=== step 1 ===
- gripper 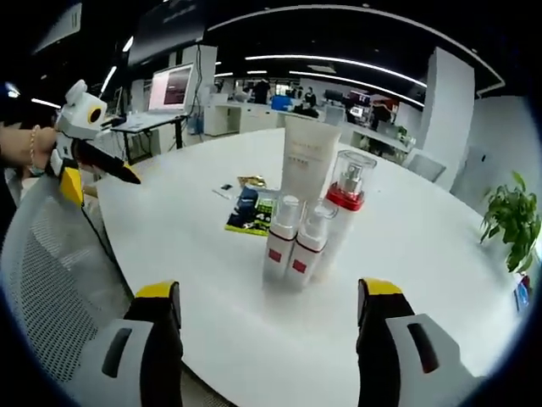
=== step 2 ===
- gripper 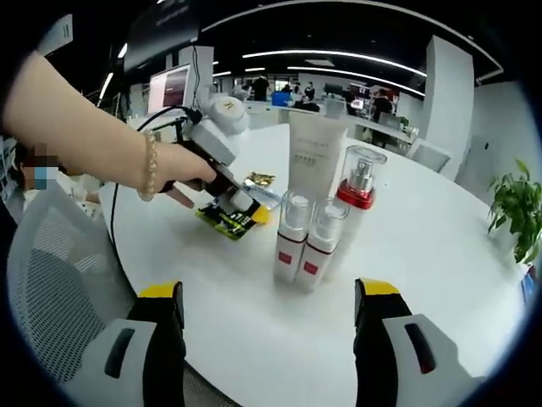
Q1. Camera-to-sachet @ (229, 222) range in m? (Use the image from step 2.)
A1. 0.302 m or so.

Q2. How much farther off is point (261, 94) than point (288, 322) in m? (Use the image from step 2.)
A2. Point (261, 94) is 3.483 m farther back.

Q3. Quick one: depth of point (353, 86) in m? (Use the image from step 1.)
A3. The camera is 3.806 m from point (353, 86).

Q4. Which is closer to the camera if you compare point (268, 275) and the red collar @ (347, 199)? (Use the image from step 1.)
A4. The red collar @ (347, 199), it seems.

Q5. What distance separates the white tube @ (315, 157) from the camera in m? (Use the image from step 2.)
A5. Looks like 0.171 m.

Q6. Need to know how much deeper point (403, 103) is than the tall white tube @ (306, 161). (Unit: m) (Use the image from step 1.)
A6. 3.094 m more distance.

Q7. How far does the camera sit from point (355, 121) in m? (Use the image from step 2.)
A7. Somewhere near 2.073 m.

